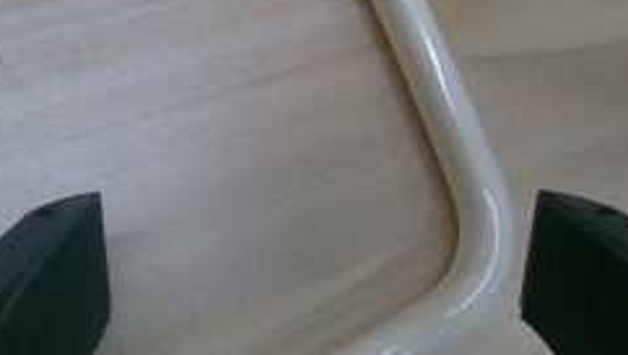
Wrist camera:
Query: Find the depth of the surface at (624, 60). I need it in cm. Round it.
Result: 18
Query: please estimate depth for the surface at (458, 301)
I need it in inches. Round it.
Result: 5
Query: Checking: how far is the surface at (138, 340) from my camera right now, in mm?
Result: 107
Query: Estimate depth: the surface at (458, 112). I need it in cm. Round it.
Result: 13
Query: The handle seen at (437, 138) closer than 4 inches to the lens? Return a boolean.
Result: False
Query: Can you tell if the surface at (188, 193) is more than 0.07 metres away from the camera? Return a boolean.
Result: True
